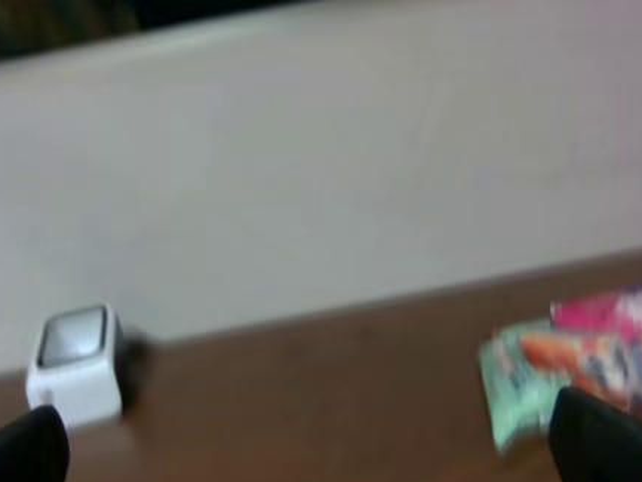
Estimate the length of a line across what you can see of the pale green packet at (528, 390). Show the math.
Actual size ≈ 9.2 cm
Endpoints: (516, 324), (536, 434)
Size in the image = √((536 - 516)² + (434 - 324)²) = 112 px
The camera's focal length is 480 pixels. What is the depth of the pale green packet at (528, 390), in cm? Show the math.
Distance from the camera = focal length × actual size / size in the image = 480 × 9.2 / 112 = 39.4 cm
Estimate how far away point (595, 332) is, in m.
0.366
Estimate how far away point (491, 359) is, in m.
0.427
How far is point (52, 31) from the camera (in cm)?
55.5
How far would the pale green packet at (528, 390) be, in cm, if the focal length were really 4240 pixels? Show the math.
Distance from the camera = focal length × actual size / size in the image = 4240 × 9.2 / 112 = 348.3 cm
